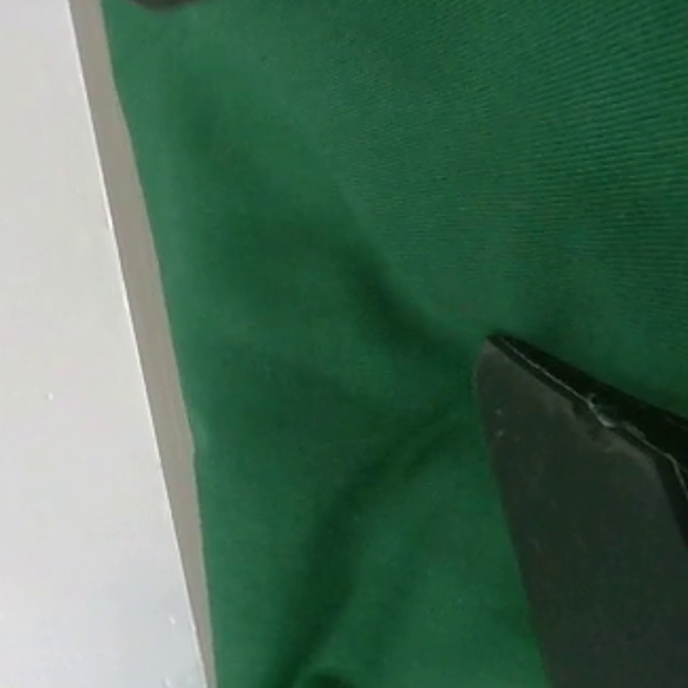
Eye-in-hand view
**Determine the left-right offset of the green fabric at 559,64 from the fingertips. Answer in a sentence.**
I'd say 1.8 inches right.

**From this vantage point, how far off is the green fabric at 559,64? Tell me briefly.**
About 4.6 inches from the camera.

